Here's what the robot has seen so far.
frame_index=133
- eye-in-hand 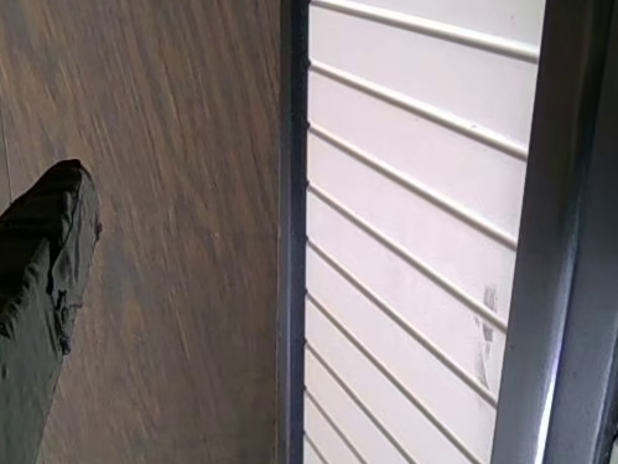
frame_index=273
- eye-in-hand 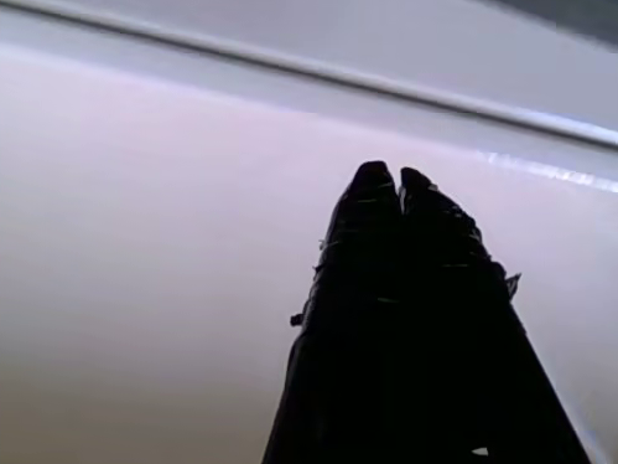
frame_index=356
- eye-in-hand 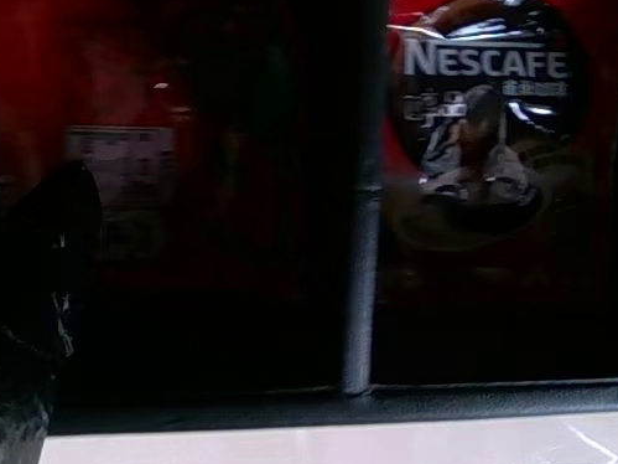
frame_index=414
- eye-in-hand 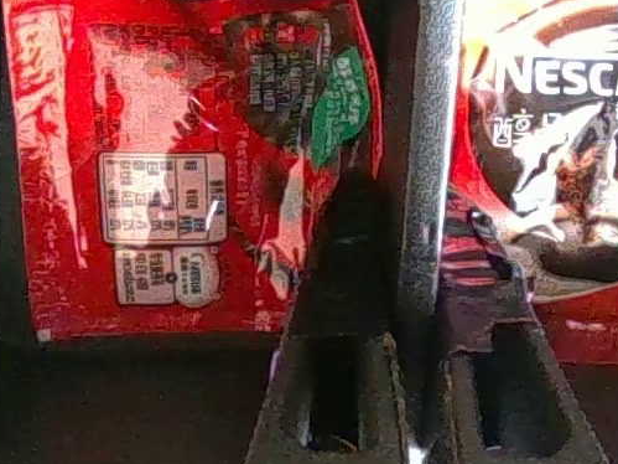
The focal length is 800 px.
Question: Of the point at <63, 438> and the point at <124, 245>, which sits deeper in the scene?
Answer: The point at <124, 245>

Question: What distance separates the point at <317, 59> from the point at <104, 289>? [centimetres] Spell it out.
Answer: Seven centimetres

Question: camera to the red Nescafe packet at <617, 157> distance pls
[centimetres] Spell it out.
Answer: Seventeen centimetres

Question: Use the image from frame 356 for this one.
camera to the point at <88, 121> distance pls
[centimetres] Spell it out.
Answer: Sixteen centimetres

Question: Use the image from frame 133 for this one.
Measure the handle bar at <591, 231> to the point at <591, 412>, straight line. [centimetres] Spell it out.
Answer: Four centimetres

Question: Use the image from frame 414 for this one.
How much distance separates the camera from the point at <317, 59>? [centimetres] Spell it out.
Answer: Sixteen centimetres

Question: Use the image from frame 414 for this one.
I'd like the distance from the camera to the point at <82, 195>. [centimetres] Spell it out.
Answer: Seventeen centimetres

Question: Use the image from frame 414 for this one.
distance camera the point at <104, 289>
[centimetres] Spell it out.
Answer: Seventeen centimetres

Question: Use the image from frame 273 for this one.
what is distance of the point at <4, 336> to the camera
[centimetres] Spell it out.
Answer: Thirty-one centimetres

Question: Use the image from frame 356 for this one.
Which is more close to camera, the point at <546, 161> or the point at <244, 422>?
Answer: The point at <244, 422>

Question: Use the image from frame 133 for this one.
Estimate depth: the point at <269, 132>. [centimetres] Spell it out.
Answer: Forty centimetres

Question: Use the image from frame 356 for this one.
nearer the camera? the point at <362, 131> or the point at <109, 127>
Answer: The point at <362, 131>

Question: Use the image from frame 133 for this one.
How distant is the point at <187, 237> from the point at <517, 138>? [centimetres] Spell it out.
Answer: Twenty-six centimetres

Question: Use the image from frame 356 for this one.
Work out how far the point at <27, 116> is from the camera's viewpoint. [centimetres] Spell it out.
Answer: Sixteen centimetres

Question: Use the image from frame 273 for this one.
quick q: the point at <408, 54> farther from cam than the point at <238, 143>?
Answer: No

